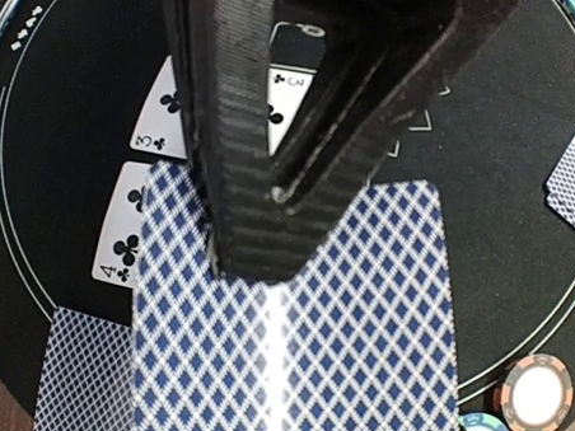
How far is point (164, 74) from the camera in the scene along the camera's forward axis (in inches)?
8.87

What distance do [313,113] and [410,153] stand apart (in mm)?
132

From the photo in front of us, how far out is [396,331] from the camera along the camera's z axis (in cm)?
7.2

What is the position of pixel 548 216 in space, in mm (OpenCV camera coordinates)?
(136, 1, 194)

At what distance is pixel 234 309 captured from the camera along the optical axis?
0.070 meters

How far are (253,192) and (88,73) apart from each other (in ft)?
0.694

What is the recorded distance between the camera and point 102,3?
24.8cm

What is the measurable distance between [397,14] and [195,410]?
83 mm

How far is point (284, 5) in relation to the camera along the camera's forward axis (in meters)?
0.088

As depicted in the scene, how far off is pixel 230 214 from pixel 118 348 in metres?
0.142

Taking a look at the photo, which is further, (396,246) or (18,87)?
(18,87)

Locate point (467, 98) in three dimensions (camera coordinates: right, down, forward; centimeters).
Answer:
(9.9, -6.5, 21.6)

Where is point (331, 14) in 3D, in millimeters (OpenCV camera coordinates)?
(10, -46, 91)

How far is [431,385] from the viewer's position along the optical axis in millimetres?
68

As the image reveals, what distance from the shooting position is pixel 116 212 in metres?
0.201

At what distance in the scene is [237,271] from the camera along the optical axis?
0.245 feet

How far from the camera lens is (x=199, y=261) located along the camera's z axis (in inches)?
2.85

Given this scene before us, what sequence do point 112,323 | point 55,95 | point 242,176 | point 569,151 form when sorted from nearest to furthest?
point 242,176 < point 112,323 < point 569,151 < point 55,95

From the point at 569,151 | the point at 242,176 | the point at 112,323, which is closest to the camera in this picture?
the point at 242,176

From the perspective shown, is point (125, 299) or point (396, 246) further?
point (125, 299)

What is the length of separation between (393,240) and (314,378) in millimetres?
29

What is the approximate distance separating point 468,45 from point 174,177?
2.41 inches
